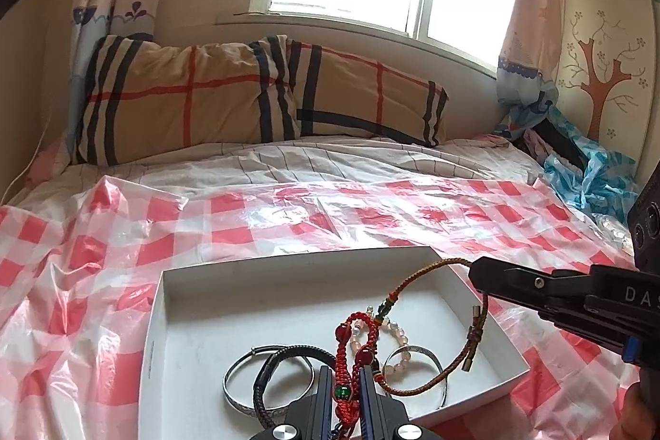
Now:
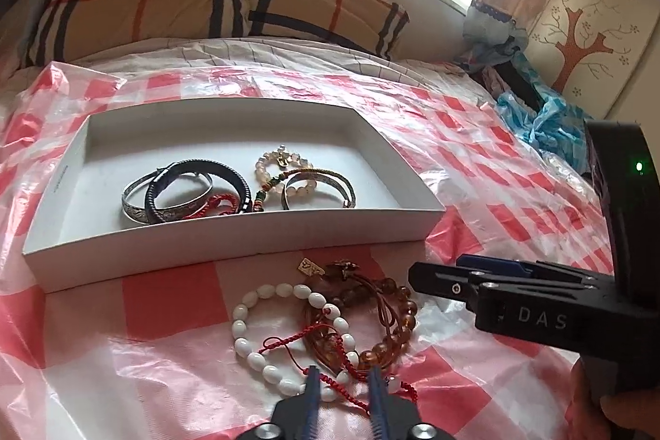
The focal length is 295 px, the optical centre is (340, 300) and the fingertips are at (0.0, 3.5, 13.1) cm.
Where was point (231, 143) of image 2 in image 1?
[317, 303]
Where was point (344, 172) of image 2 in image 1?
[432, 329]
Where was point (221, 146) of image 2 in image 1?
[308, 307]
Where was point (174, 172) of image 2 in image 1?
[275, 363]
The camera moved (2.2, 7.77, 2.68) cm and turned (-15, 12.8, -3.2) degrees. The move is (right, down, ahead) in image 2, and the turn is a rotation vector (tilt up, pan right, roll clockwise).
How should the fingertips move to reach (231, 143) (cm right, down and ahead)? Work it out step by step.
In image 1: (317, 303)
Lens distortion: too large to triangulate
Depth ≈ 23.4 cm
Right of the camera ≈ -10.2 cm
Down from the camera ≈ -14.7 cm
Offset = (right, down, depth) − fingertips = (-10.2, -14.7, 23.4) − (0.0, 3.5, 13.1) = (-10.2, -18.2, 10.3) cm
Would closing now pinch that exact spot? no
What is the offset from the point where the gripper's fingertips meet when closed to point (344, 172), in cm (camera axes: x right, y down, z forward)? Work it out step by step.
In image 1: (432, 329)
Lens distortion: too large to triangulate
Depth ≈ 26.1 cm
Right of the camera ≈ 0.4 cm
Down from the camera ≈ -12.2 cm
Offset = (right, down, depth) − fingertips = (0.4, -12.2, 26.1) − (0.0, 3.5, 13.1) = (0.4, -15.7, 13.0) cm
Would closing now pinch that exact spot? no
